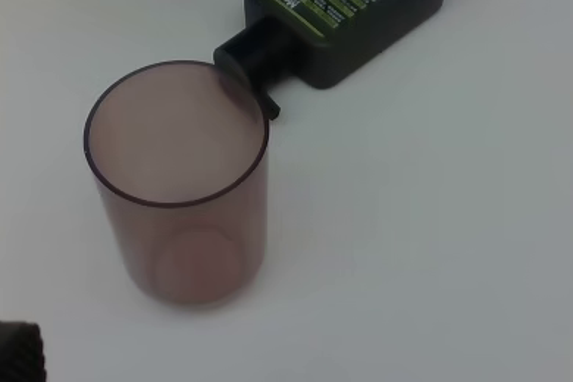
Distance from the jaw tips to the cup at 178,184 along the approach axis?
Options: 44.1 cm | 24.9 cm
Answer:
24.9 cm
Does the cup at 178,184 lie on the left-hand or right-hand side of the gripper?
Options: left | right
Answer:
left
